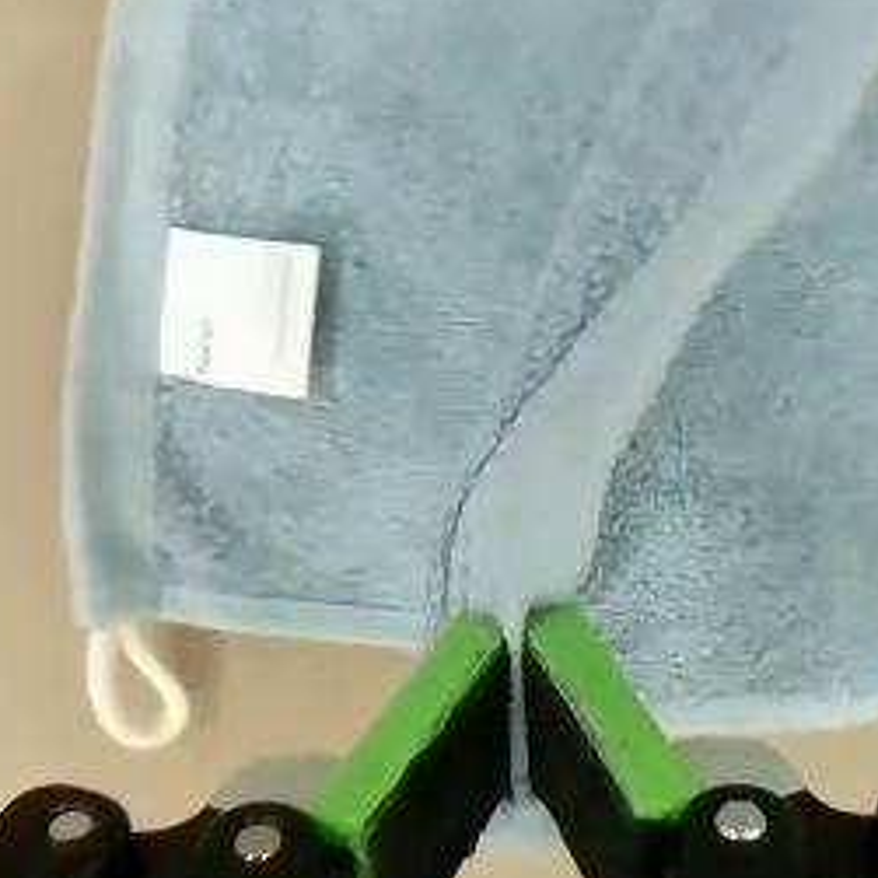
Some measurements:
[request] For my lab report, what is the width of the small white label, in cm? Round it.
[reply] 3 centimeters
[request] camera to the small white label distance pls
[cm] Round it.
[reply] 26 centimeters
